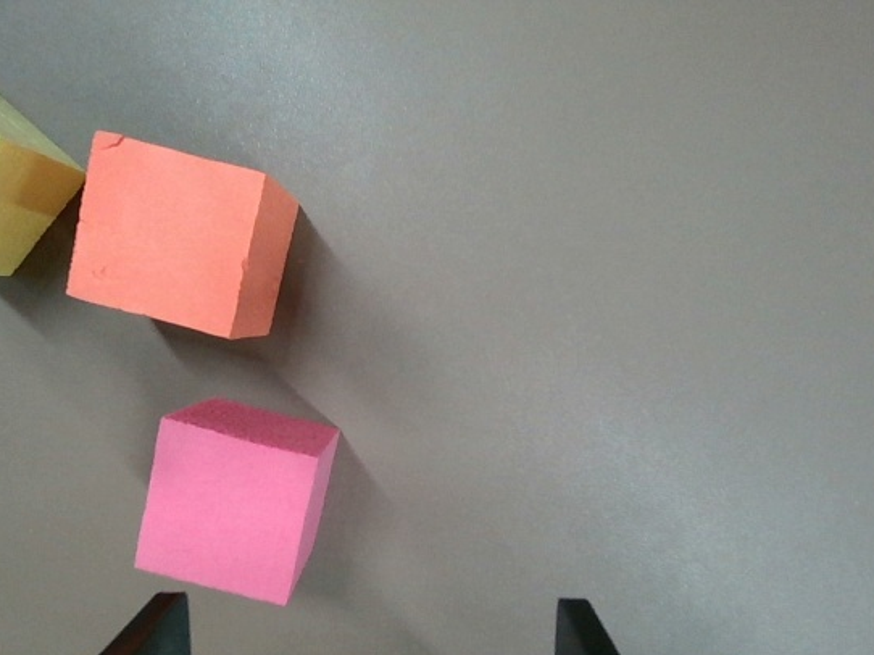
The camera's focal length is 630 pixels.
Any idea how wide the orange block located at (184, 234) is, in millimetres? A rough figure will do.
=> ~77 mm
How much distance separates the camera from the pink block located at (241, 471), in millimetres? A rough figure will do.
=> ~227 mm
Quick one: depth of the orange block located at (184, 234), in millimetres? A rough figure will do.
=> ~217 mm
